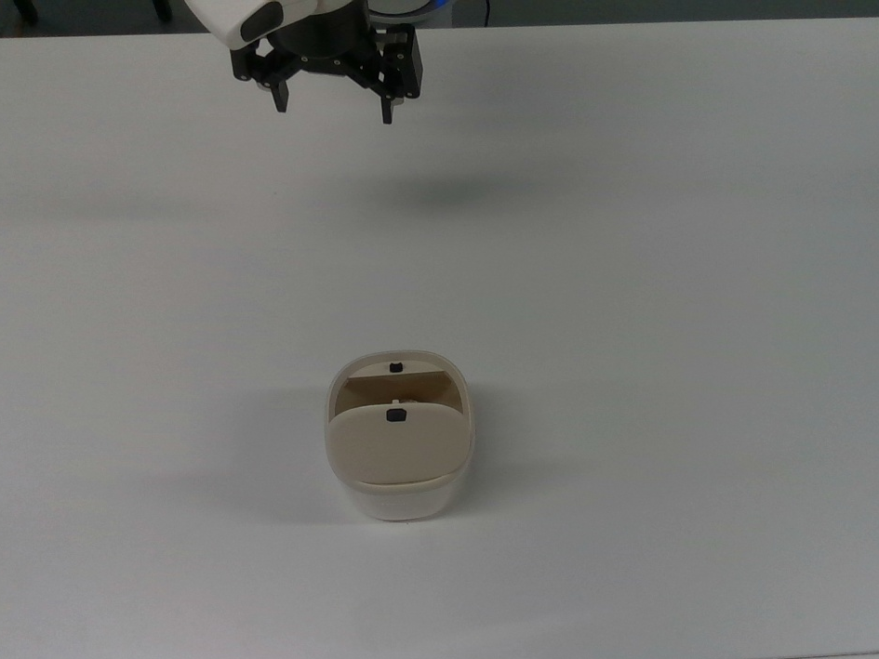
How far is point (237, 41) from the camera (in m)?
0.540
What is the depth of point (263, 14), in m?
0.536
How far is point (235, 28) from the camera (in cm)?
53.0
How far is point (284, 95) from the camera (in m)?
0.722
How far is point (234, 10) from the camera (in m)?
0.523
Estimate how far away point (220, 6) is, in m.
0.525
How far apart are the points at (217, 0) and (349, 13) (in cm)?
9.8
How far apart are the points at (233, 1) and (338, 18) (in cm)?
8.1
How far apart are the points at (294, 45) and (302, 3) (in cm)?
6.1
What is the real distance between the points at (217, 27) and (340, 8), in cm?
9.1
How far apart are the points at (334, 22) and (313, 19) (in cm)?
1.7
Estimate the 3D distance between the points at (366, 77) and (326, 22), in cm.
8.3
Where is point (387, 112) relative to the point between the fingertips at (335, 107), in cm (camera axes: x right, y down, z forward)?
4.8, 1.0, -1.7
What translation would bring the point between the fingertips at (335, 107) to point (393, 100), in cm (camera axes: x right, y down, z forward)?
5.4, 0.2, -2.8
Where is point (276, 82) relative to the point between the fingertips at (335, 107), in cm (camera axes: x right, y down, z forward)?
-4.1, -0.8, -4.5
